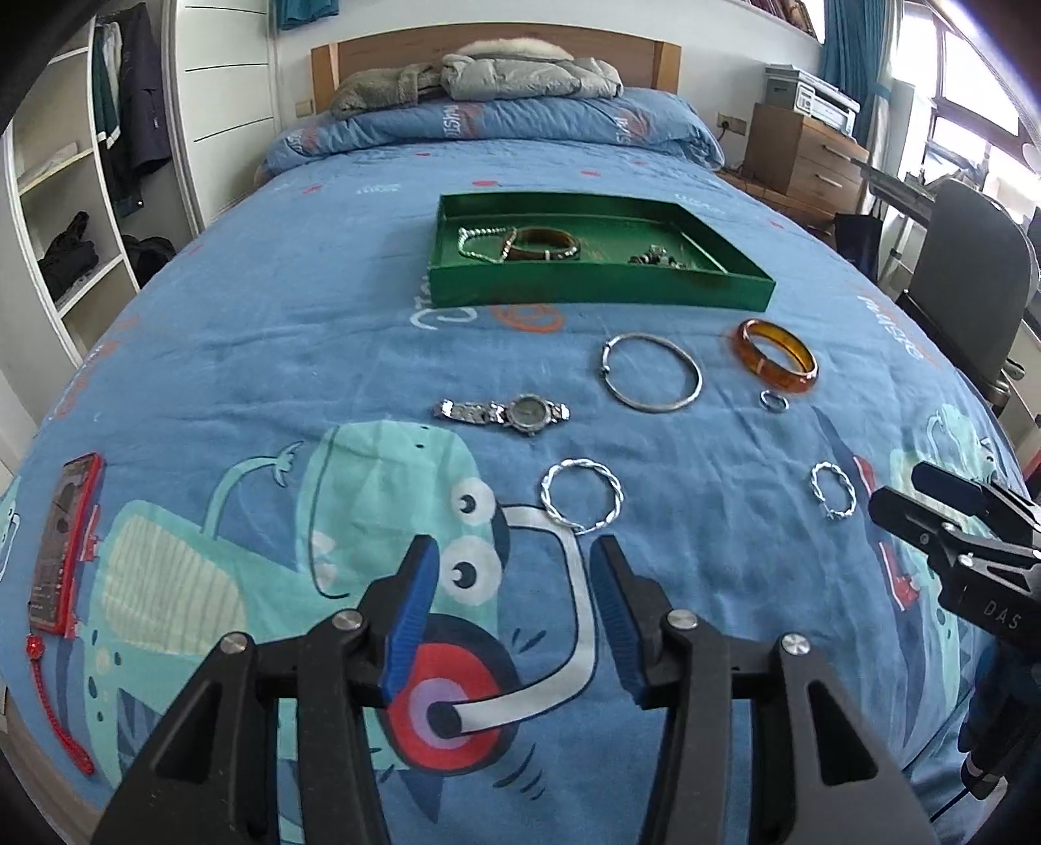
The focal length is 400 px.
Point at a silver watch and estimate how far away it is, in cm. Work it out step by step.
Location: (505, 411)
Endpoints: (434, 415), (569, 415)
Span in the image = 569 - 434 = 135 px
Physical span ≈ 7.4 cm
Depth = focal length * physical span / span in the image = 400 * 7.4 / 135 = 21.9 cm
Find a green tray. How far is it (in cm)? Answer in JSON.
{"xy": [606, 293], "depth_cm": 28.4}
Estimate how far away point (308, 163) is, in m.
0.915
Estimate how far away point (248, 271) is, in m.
0.363
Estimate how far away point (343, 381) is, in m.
0.233
